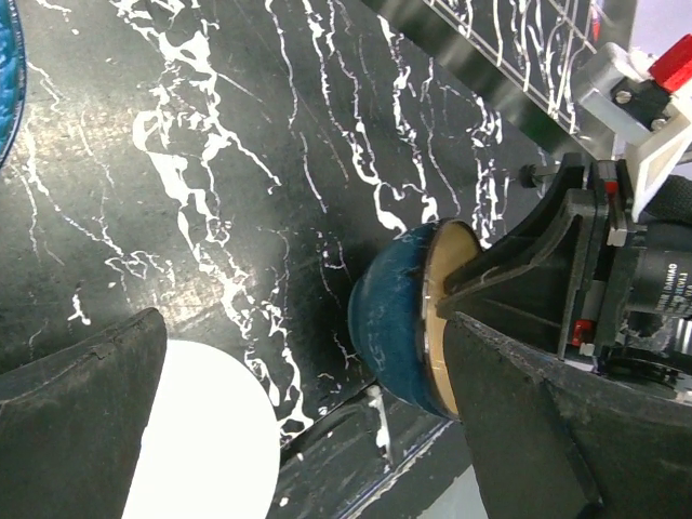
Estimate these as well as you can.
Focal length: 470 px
Query: Is it more than 100 millimeters from the camera to the spot at pixel (607, 70)? Yes or no?
Result: yes
Query: Between the spot at pixel (668, 331) and the spot at pixel (3, 220), what's closest to the camera?
Result: spot at pixel (3, 220)
Query: Find the difference in distance from the camera, the spot at pixel (504, 131) versus the spot at pixel (395, 235). Give it in mm. Digits only.
Result: 87
Query: Distance of the spot at pixel (380, 429) from the lens, in mm? Digits only.
Result: 354
Query: What's the z-distance of the spot at pixel (391, 494) from the camera, in mm? Digits only.
Result: 362
Query: What's the 3D distance the spot at pixel (391, 494) to the spot at pixel (3, 220), in mm? Digits only.
Result: 321
